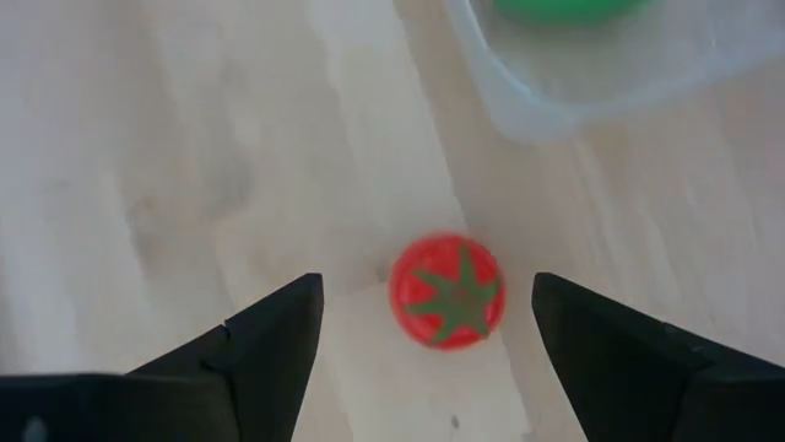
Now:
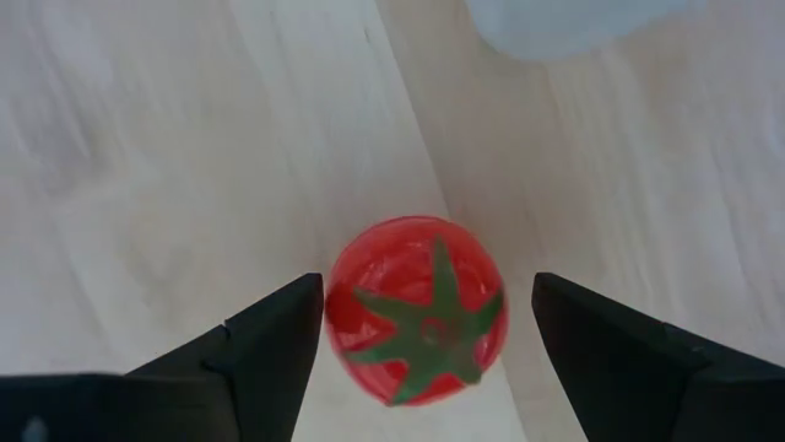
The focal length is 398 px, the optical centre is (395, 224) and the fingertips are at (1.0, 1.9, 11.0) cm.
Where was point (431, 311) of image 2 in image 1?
[455, 282]
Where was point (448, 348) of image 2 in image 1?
[467, 309]
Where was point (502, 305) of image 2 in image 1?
[501, 286]
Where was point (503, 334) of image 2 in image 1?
[502, 307]
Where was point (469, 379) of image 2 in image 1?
[480, 333]
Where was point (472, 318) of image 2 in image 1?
[483, 291]
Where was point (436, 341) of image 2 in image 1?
[460, 305]
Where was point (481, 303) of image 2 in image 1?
[488, 283]
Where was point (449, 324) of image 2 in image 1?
[468, 294]
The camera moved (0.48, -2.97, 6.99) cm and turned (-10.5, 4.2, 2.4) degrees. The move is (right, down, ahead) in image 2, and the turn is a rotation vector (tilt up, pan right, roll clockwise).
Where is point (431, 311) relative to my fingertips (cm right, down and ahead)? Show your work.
In image 1: (455, 282)
Lens distortion: small
Without the rotation = (455, 282) rotated by (10.5, -4.2, -2.4) degrees = (426, 207)
Disparity in y = 207 - 311 = -104 px
Pixels from centre = 207 - 224 = -17 px
Depth = (focal length * move down - pixels from centre * move ahead) / disparity = (398 * (-2.97) - (-17) * 6.99) / (-104) = (-1182.06 - (-118.83)) / (-104) = -1063.23 / (-104) = 10.2 cm
Right of the camera = (x - centre x) * depth / focal length = (431 - 395) * 10.2 / 398 = 0.9 cm
Down from the camera = (y - centre y) * depth / focal length = (311 - 224) * 10.2 / 398 = 2.2 cm
Offset = (right, down, depth) - fingertips = (0.9, 2.2, 10.2) - (1.0, 1.9, 11.0) = (-0.1, 0.3, -0.8) cm
If I closed now, would that point be between the fingertips? yes
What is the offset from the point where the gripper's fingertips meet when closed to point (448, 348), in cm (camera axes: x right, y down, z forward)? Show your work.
In image 1: (467, 309)
Lens distortion: small
Without the rotation = (467, 309) rotated by (10.5, -4.2, -2.4) degrees = (438, 232)
Disparity in y = 232 - 348 = -116 px
Pixels from centre = 232 - 224 = 8 px
Depth = (focal length * move down - pixels from centre * move ahead) / disparity = (398 * (-2.97) - 8 * 6.99) / (-116) = (-1182.06 - 55.92) / (-116) = -1237.98 / (-116) = 10.7 cm
Right of the camera = (x - centre x) * depth / focal length = (448 - 395) * 10.7 / 398 = 1.4 cm
Down from the camera = (y - centre y) * depth / focal length = (348 - 224) * 10.7 / 398 = 3.3 cm
Offset = (right, down, depth) - fingertips = (1.4, 3.3, 10.7) - (1.0, 1.9, 11.0) = (0.4, 1.4, -0.3) cm
If I closed now, would that point be between the fingertips? maybe
